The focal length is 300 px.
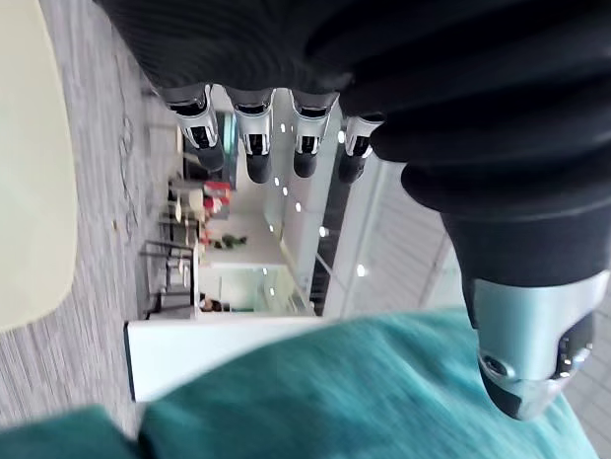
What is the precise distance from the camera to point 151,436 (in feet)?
0.316

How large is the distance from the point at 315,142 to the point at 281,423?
0.144m

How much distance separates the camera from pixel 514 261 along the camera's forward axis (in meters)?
0.069

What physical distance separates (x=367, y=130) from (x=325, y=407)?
0.127 metres

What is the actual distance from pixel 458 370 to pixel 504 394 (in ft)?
0.115

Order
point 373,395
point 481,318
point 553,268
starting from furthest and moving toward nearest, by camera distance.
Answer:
1. point 373,395
2. point 481,318
3. point 553,268

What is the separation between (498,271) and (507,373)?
41mm

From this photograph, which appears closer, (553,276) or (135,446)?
(553,276)

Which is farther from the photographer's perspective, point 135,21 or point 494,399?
point 494,399

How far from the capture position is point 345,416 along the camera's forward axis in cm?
11.2

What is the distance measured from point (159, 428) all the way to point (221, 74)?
0.111 meters

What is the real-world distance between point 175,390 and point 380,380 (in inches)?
3.20

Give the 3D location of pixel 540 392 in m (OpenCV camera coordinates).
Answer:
(0.072, 0.050, 0.088)

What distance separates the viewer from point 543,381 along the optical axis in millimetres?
82

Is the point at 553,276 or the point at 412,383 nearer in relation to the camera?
the point at 553,276

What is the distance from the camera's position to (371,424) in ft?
0.357

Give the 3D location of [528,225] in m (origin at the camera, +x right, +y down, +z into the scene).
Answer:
(0.047, -0.001, 0.062)

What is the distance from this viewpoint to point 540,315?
77 millimetres

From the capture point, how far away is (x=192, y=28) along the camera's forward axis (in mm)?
69

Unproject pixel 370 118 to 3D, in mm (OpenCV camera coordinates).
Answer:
(31, -54, 146)

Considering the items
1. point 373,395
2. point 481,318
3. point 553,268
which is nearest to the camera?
point 553,268

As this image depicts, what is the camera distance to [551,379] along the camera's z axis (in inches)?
3.26

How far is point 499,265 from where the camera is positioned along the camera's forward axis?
0.071 m
